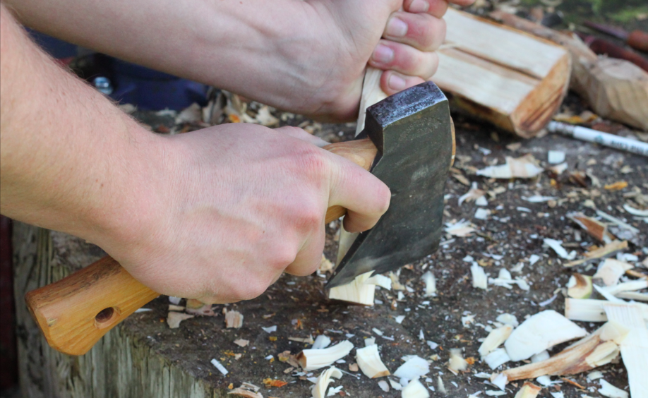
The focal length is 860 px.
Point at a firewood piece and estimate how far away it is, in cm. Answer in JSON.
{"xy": [502, 74], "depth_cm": 89.9}
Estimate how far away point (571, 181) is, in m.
0.834
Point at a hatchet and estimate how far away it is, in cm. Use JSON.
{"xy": [385, 247], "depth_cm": 62.9}
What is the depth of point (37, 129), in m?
0.460
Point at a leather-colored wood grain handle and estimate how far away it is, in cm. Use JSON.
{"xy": [118, 288], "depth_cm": 54.1}
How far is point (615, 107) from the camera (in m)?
0.937
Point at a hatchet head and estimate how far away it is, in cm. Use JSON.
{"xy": [406, 179], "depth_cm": 60.3}
